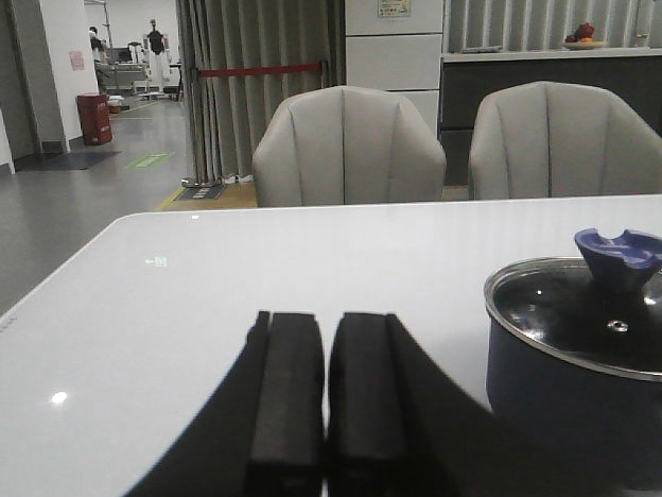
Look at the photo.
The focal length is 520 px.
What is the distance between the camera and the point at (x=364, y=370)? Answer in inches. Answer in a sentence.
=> Relative to the camera, the point at (x=364, y=370) sits at a depth of 3.6 in.
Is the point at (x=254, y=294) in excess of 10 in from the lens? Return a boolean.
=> true
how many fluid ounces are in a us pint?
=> 16 fluid ounces
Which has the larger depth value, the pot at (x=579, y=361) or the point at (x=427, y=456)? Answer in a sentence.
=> Comparing how far the pot at (x=579, y=361) and the point at (x=427, y=456) are from the camera, the farther is the pot at (x=579, y=361).
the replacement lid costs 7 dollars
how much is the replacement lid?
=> 7 dollars
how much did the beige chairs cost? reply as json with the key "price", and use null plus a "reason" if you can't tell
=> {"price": null, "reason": "can't tell what the chairs cost from a photo"}
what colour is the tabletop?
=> white
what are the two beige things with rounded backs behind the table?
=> two chairs
